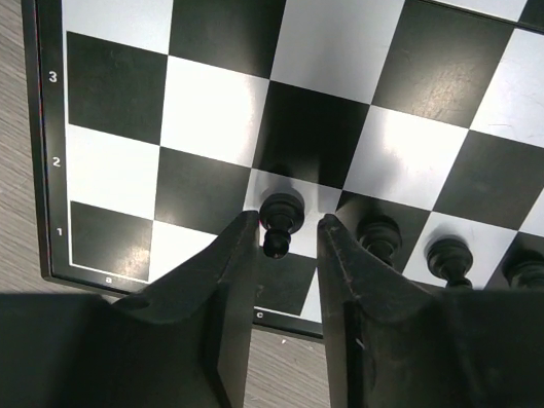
Query: I want to know the distance between the gripper fingertips and the black pawn at pixel x=280, y=213. [cm] Reply in plain English.
Result: Distance from the fingertips to the black pawn at pixel x=280, y=213: 0.3 cm.
